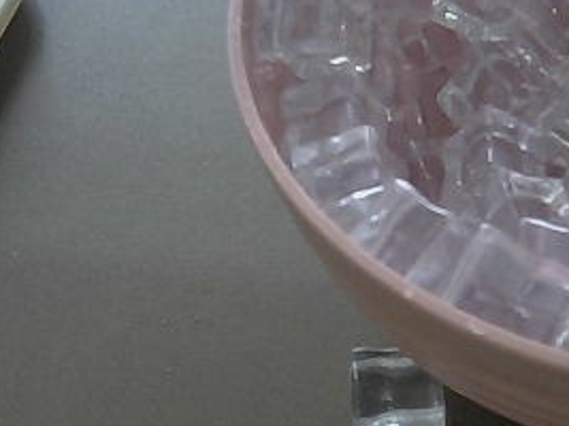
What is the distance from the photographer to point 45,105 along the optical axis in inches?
14.01

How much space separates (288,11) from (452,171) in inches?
2.18

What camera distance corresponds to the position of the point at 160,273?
0.305m

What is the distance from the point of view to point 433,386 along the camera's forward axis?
270 millimetres

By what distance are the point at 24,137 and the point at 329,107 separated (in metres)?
0.155

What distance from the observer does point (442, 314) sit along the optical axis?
0.171 meters

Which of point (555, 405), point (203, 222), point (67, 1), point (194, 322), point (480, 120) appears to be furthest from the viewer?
point (67, 1)

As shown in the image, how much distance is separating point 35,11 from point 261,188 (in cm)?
12.9

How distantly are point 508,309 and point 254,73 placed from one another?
78 millimetres

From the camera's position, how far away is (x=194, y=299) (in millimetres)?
298

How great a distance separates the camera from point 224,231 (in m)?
0.312

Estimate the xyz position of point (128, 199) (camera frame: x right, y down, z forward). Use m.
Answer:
(-0.050, -0.004, 0.325)

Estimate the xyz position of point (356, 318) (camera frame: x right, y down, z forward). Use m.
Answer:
(0.021, 0.031, 0.287)

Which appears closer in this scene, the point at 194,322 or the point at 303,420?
the point at 303,420

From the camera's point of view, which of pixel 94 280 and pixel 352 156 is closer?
pixel 352 156

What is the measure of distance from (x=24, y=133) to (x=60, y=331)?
0.084 metres

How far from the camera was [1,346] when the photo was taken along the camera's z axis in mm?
296

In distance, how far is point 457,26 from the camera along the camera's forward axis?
10.13 inches

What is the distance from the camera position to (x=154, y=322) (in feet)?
0.967

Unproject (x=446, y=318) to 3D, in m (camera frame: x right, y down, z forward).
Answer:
(0.028, 0.018, 0.170)

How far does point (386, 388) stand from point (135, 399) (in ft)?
0.231

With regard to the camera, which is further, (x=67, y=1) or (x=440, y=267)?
(x=67, y=1)

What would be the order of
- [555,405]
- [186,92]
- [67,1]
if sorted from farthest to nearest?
1. [67,1]
2. [186,92]
3. [555,405]
